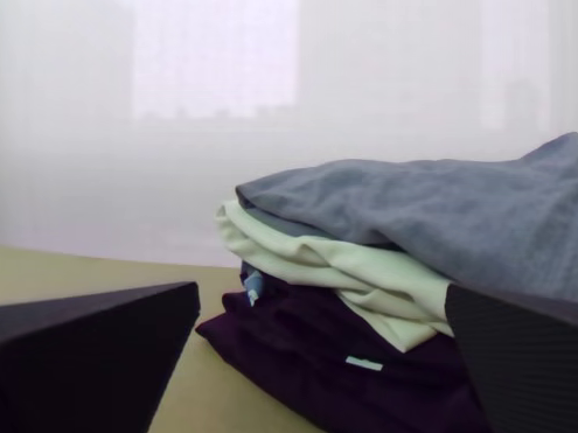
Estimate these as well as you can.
How far is the spot at pixel (x=443, y=390) from me, looking through this camera, in mm? Leave out the unit.
195
Kindly provide the distance between the spot at pixel (x=375, y=13) and the spot at pixel (x=98, y=21). Give it in mm. Leave out the unit.
507
Nearer to camera: the spot at pixel (x=500, y=390), or the spot at pixel (x=458, y=37)?
spot at pixel (x=500, y=390)
